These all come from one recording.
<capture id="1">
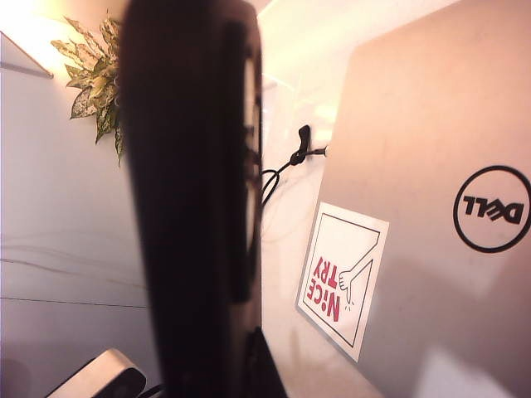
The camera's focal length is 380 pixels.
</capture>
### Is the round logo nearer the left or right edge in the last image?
right

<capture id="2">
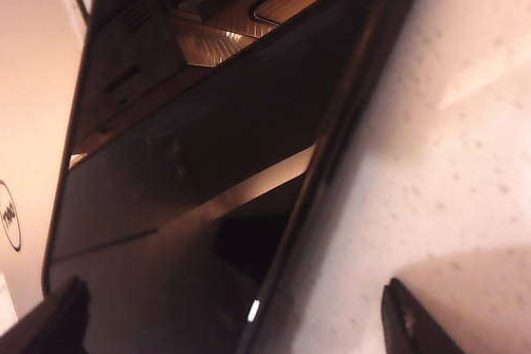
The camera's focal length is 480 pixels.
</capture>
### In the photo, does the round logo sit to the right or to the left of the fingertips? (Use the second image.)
left

